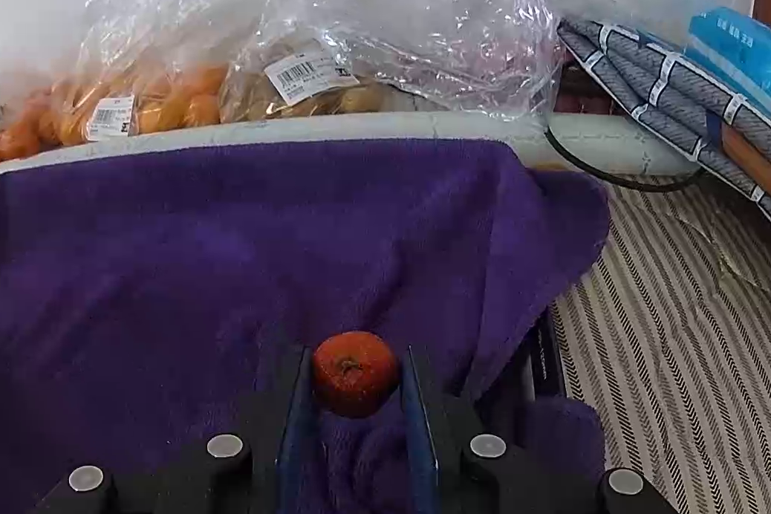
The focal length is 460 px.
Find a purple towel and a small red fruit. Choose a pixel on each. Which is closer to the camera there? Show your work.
Purple towel: at (214, 272), depth ≈ 20.1 cm
Small red fruit: at (355, 374), depth ≈ 10.9 cm
Depths: 10.9 < 20.1
Closer: small red fruit
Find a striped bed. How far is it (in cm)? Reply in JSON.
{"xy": [711, 391], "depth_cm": 13.6}
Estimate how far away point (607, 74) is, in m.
0.22
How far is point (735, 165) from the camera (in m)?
0.17
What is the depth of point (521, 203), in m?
0.17
